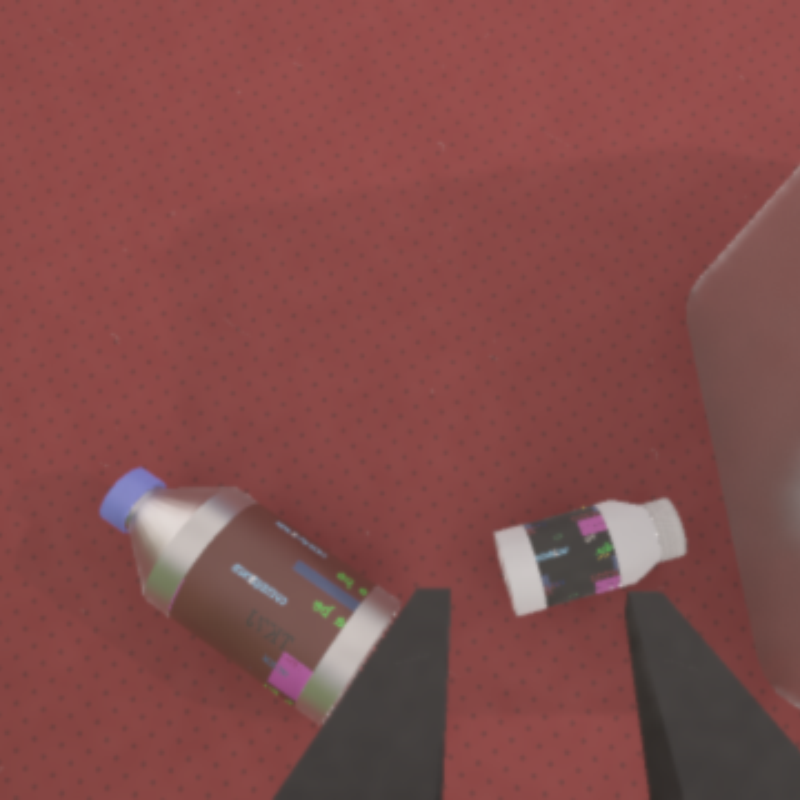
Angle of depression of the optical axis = 78 deg
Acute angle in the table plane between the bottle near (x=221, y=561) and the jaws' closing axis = 33 deg
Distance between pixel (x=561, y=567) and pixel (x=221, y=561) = 15.9 cm
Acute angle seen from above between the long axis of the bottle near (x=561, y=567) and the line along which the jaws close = 16 deg
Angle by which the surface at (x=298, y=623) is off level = 7 deg
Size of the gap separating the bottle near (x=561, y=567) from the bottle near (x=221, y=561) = 5.3 cm
